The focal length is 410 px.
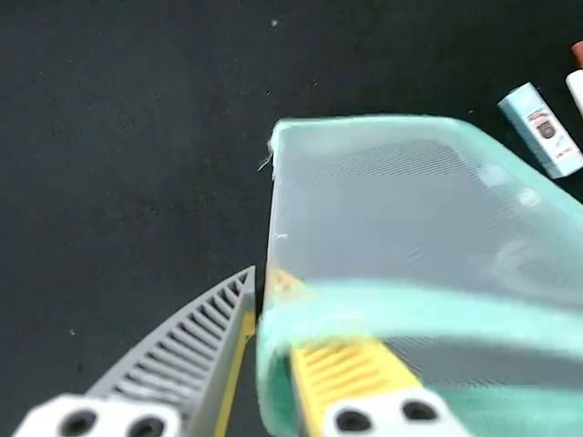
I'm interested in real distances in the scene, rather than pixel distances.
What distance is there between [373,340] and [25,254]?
313 mm

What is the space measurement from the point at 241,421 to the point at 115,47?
11.24 inches

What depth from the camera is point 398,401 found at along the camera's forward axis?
75mm

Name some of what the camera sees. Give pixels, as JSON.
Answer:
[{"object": "pouch", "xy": [410, 228]}]

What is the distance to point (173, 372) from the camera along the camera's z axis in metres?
0.087

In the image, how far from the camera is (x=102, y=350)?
1.015 feet

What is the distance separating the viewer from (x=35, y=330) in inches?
12.51

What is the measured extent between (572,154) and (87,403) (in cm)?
27.6

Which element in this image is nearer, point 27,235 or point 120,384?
point 120,384

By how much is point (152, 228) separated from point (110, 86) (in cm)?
11.0

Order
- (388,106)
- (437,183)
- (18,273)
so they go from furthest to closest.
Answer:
(18,273), (388,106), (437,183)

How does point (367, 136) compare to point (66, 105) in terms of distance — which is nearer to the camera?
point (367, 136)

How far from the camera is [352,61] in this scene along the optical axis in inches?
11.07

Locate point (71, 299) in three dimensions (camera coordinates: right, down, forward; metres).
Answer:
(-0.158, 0.065, 0.313)

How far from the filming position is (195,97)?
299mm

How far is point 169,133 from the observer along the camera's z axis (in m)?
0.302

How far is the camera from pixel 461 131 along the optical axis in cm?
25.9

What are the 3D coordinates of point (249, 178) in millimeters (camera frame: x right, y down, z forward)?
(-23, -24, 292)
